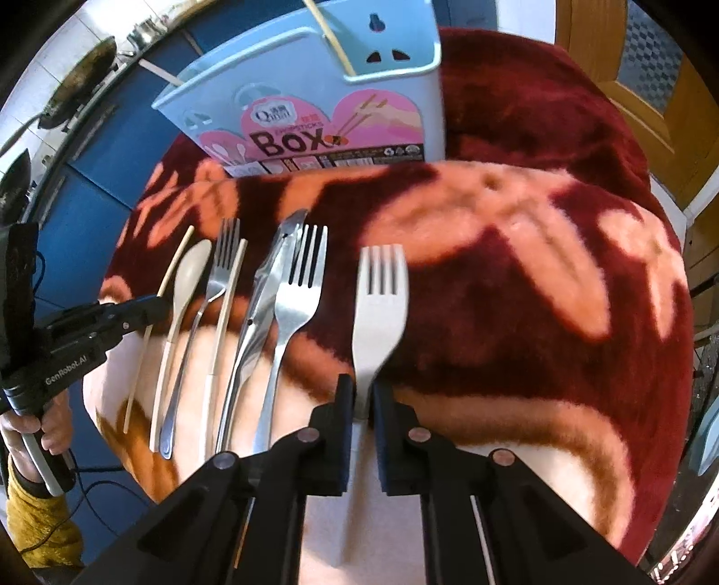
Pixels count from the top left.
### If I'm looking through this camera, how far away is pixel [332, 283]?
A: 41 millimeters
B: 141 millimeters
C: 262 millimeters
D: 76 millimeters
B: 141 millimeters

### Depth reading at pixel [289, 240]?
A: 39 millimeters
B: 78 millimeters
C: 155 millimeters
C: 155 millimeters

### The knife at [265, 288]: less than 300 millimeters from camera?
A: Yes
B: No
A: Yes

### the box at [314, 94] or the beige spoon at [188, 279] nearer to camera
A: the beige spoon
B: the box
B: the box

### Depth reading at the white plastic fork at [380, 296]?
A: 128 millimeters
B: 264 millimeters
A: 128 millimeters

